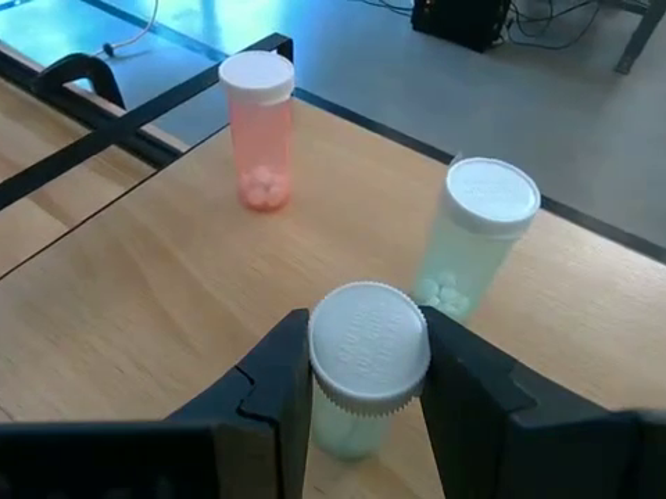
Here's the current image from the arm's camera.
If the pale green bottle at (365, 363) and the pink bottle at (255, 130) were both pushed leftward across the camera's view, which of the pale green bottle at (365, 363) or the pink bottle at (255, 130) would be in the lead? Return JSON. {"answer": "the pink bottle"}
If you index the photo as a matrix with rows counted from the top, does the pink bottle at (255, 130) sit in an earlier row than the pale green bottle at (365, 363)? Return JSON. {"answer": "yes"}
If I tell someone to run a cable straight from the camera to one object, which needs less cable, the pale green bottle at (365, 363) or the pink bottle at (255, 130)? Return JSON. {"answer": "the pale green bottle"}
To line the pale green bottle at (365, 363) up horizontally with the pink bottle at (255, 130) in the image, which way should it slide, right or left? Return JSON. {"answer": "left"}
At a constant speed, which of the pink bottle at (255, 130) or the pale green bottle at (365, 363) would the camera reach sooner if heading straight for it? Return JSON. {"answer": "the pale green bottle"}
